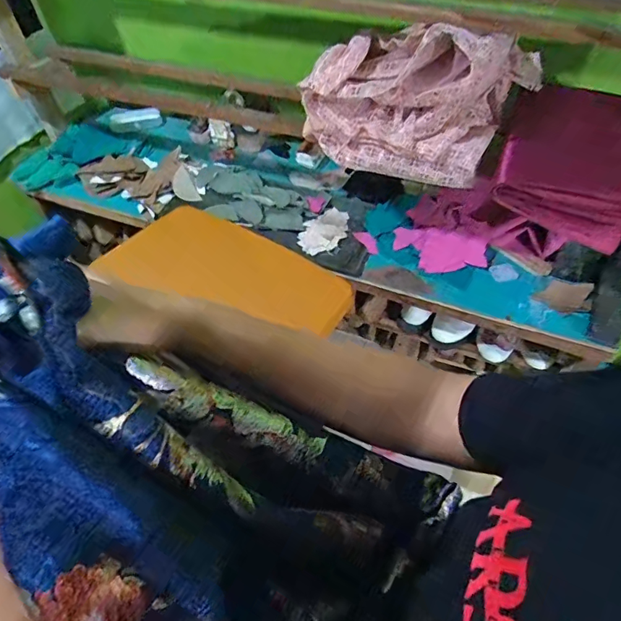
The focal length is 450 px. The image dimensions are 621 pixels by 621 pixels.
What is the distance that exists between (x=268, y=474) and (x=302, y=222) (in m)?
0.83

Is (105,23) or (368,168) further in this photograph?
(105,23)

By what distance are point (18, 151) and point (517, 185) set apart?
135.5cm

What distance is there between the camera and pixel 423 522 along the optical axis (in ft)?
1.17

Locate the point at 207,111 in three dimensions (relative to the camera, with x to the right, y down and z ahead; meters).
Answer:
(-0.222, -0.431, 0.978)

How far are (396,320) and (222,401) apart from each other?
0.97 meters

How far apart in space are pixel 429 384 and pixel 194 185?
3.277ft

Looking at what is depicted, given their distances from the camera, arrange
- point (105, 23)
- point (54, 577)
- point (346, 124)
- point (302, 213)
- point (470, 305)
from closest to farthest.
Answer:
point (54, 577), point (346, 124), point (470, 305), point (302, 213), point (105, 23)

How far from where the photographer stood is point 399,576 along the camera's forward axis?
0.32 metres

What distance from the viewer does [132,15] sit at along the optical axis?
4.121 ft

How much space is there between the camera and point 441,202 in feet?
3.44

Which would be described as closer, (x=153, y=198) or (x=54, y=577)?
(x=54, y=577)

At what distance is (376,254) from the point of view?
101.9 centimetres

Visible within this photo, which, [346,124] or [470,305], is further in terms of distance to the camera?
[470,305]

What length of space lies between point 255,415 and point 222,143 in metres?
1.14

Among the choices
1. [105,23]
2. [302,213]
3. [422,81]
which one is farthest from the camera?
[105,23]

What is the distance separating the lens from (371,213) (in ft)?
3.60

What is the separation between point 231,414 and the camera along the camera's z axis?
0.27m

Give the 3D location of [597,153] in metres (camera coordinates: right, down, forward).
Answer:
(0.456, -0.249, 0.720)

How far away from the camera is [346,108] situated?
763 millimetres

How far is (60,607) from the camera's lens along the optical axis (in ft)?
0.63

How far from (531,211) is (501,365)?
0.53m

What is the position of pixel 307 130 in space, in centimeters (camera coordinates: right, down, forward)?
(-0.5, -32.9, 82.6)
